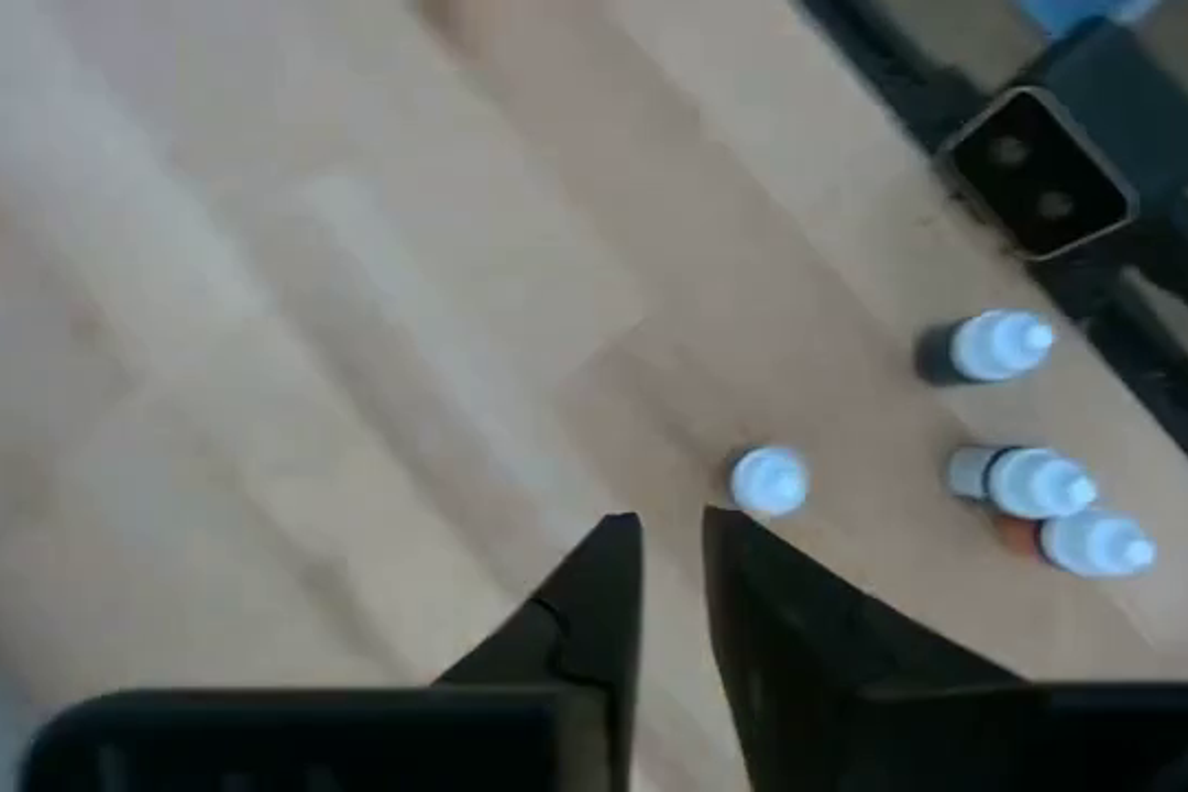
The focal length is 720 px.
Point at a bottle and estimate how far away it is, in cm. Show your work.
Pixel: (1037, 485)
Edges: (1021, 447), (1021, 515)
Size in pixels = 515 − 447 = 68 px
True size ≈ 1.7 cm
Distance = focal length × true size / size in pixels = 720 × 1.7 / 68 = 18.0 cm
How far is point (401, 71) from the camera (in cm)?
22.2
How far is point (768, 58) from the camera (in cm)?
21.6
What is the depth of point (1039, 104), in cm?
16.5
